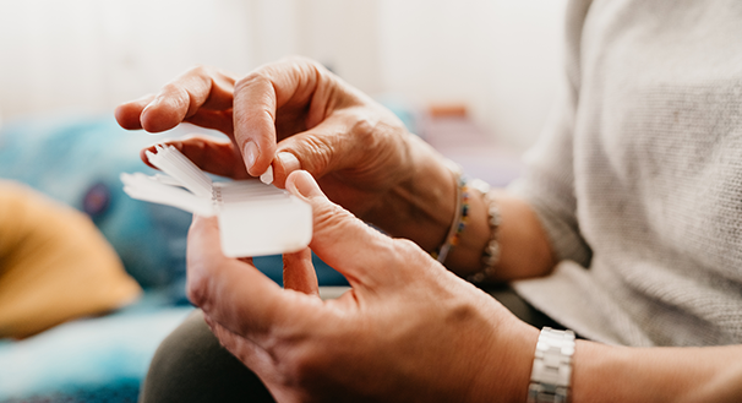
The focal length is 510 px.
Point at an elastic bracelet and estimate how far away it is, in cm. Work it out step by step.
Position in the image: (492, 240)
Edge pixels: (487, 277), (489, 185)
Size in the image = √((489 − 487)² + (277 − 185)²) = 92 px
Physical size ≈ 5.0 cm
Depth = focal length × physical size / size in the image = 510 × 5.0 / 92 = 27.7 cm
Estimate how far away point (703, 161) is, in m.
0.204
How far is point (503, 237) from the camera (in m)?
0.284
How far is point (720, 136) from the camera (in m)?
0.196
